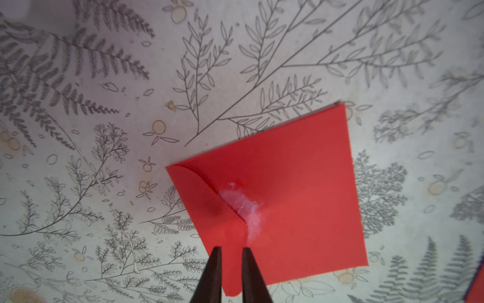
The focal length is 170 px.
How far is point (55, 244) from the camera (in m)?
0.14
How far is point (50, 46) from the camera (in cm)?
9.0
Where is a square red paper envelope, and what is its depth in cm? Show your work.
Location: (281, 175)
Edges: (201, 239), (355, 184)
Size in pixels = √((355 - 201)² + (239 - 184)²) = 164 px
True size ≈ 10.6 cm
Distance from the camera = focal length · true size / size in pixels = 170 · 10.6 / 164 = 11.0 cm
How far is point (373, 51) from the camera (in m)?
0.08
